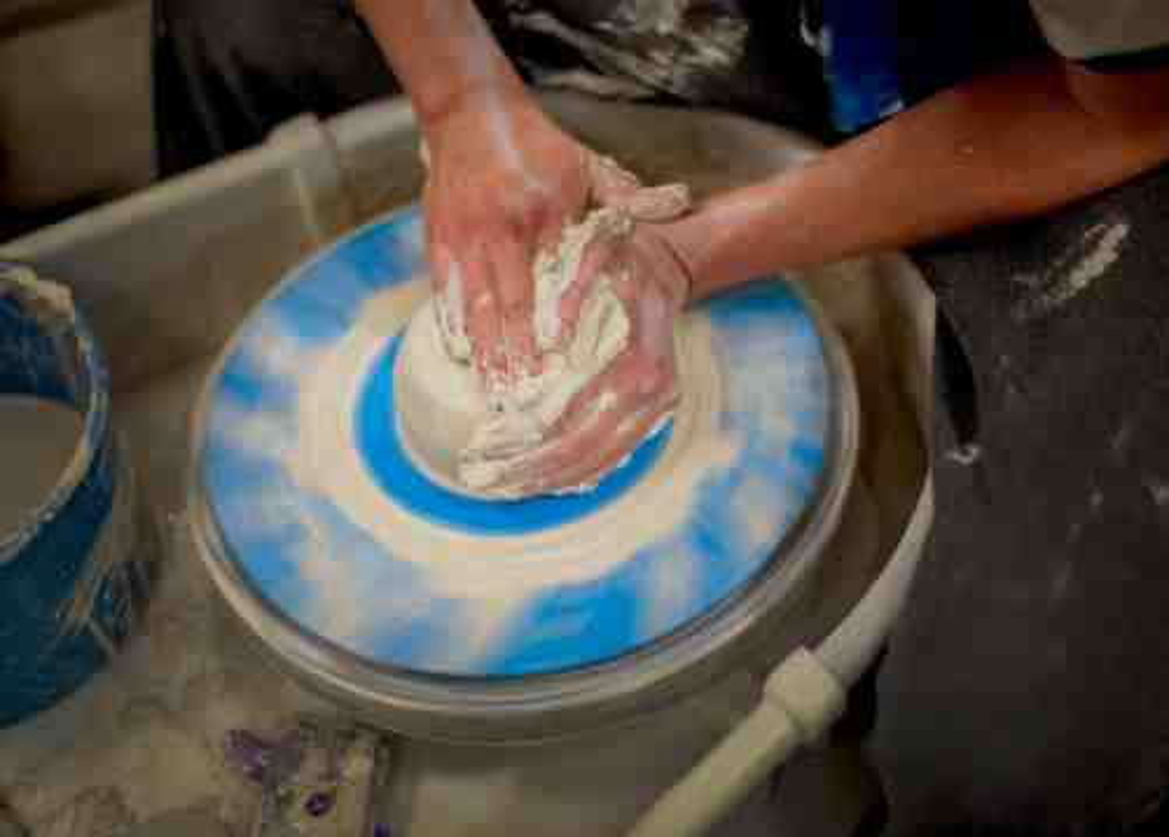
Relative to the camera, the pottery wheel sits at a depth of 85.7 cm.
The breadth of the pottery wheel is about 33.2 cm.
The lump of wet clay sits 86.5 cm from the camera.
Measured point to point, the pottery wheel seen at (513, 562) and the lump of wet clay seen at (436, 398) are 9.2 cm apart.
